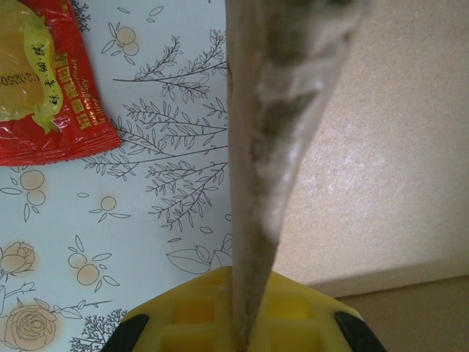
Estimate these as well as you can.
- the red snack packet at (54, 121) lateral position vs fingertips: Left 9.8 cm.
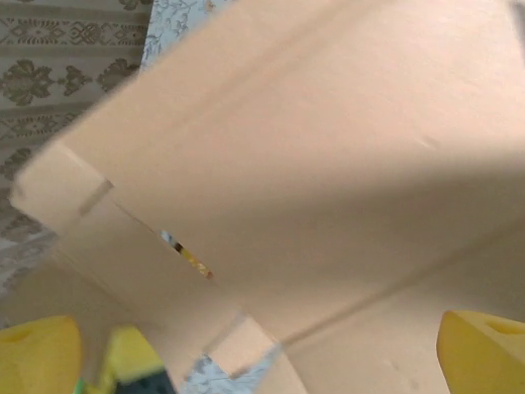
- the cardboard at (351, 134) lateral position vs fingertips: Right 6.3 cm.
